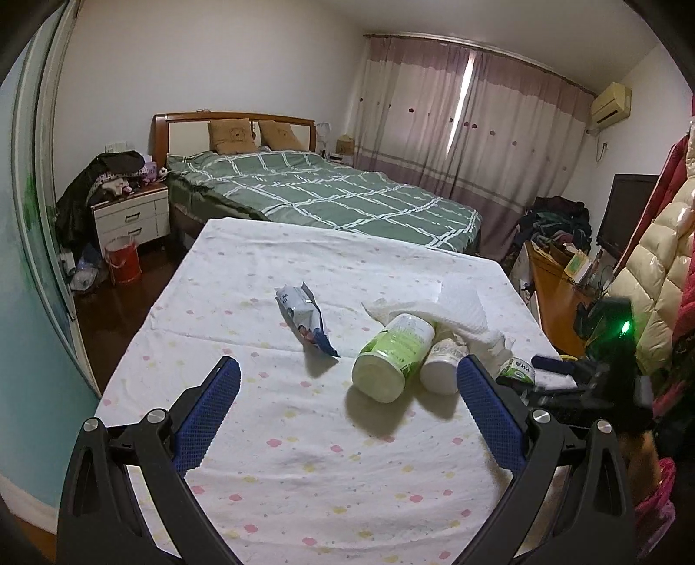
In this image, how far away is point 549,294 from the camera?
3.376ft

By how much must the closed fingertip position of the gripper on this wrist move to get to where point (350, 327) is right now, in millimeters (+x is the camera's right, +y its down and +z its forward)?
(6, 15, 192)

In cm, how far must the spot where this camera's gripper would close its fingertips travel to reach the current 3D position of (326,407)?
12.0

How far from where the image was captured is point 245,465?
16.1 centimetres

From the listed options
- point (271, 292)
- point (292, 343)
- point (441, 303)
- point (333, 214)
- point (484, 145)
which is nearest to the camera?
point (292, 343)

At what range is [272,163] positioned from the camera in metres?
1.99

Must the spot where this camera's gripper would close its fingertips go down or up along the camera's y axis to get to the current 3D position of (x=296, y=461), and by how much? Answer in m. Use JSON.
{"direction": "down", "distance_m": 0.102}

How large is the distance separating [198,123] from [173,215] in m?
0.84

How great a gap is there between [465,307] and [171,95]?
7.867 ft

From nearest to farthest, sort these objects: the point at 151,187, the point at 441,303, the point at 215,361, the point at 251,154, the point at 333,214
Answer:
the point at 215,361 → the point at 441,303 → the point at 333,214 → the point at 151,187 → the point at 251,154

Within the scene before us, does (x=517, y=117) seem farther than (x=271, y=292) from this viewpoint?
Yes

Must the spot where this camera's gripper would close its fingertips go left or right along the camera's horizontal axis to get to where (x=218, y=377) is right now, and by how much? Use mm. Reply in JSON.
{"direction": "left", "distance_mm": 47}

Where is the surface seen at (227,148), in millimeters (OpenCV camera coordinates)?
(-972, -1137, 1838)

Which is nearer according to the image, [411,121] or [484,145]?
[484,145]

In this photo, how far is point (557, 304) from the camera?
0.95m

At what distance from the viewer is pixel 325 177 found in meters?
1.96

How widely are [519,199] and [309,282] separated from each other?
9.810 feet

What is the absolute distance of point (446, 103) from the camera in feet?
7.97

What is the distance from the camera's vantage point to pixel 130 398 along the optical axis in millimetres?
169

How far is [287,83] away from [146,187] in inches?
72.32

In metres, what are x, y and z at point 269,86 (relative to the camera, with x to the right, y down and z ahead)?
(-0.764, -2.011, 2.045)

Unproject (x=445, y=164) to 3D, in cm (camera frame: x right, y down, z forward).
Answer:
(116.4, -143.2, 273.3)

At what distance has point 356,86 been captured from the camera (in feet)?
9.45

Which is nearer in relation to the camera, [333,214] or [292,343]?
[292,343]

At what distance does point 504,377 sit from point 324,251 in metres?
0.34

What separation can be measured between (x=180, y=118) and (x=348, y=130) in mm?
2340

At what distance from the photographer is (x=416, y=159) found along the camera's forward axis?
2890 mm
